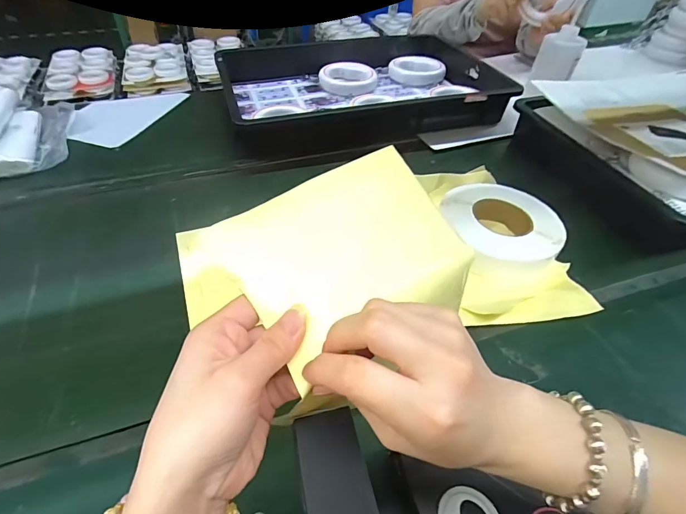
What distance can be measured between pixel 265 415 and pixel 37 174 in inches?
25.79

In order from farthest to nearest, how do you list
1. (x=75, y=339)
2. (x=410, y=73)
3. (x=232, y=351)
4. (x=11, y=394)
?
(x=410, y=73) → (x=75, y=339) → (x=11, y=394) → (x=232, y=351)

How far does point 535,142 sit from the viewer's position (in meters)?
0.724

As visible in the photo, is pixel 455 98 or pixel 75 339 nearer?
pixel 75 339

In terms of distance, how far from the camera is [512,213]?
0.590 metres

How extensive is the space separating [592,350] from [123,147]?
78.8 cm

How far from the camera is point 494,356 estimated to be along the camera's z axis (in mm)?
441

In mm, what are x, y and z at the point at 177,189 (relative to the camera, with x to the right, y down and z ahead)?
(-273, -110, 615)

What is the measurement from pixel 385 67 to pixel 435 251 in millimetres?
814

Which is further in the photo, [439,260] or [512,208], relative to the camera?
[512,208]

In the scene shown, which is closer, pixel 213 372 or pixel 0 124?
pixel 213 372

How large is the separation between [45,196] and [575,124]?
840 mm

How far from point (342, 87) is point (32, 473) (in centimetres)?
85.8

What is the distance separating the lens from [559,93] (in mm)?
708

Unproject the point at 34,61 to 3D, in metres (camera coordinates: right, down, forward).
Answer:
(-1.681, -1.063, 1.982)

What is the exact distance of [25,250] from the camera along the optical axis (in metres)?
0.499

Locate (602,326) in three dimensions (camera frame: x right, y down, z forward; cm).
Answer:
(29.6, 8.0, 46.7)

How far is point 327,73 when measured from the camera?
35.23 inches

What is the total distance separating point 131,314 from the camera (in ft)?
1.487

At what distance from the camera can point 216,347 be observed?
0.647 feet

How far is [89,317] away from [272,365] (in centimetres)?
35.9

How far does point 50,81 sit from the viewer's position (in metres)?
1.847

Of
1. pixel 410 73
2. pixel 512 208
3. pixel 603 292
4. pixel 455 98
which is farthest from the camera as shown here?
pixel 410 73
